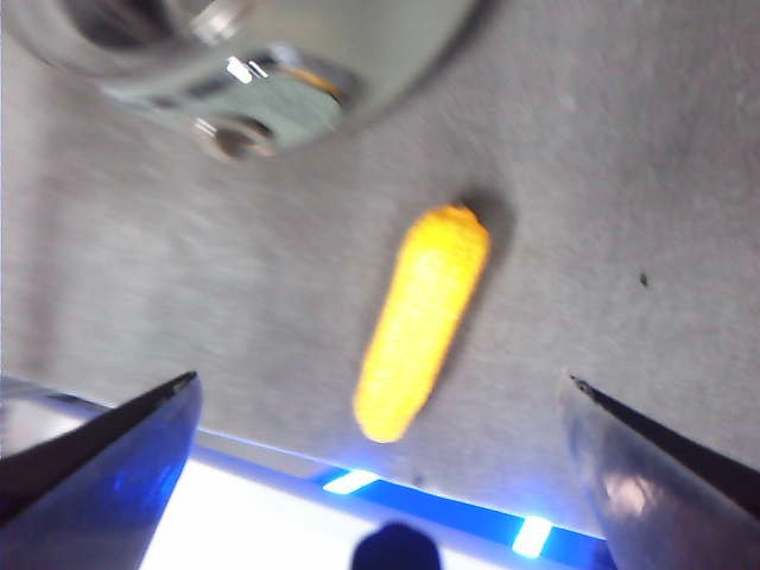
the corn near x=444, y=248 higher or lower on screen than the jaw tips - Higher.
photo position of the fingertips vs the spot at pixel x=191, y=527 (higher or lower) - Higher.
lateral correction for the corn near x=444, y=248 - Right 0.027 m.
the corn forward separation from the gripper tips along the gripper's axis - 0.131 m.
